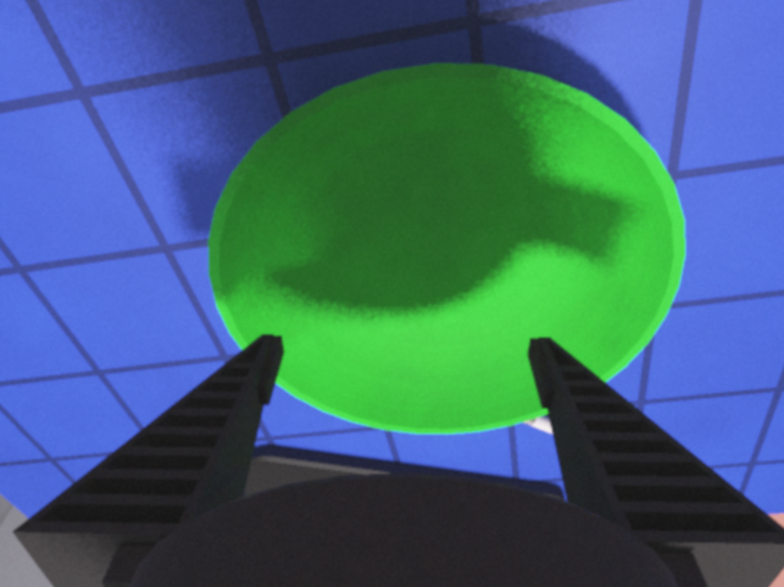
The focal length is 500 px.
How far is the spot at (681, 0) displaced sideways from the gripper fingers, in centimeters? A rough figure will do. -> 7 cm right
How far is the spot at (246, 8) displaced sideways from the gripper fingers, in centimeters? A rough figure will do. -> 4 cm left
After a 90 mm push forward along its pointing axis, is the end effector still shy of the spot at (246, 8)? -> no
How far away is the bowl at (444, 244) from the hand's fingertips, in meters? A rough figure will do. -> approximately 0.05 m
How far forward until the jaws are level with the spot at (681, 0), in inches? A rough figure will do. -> approximately 2 in
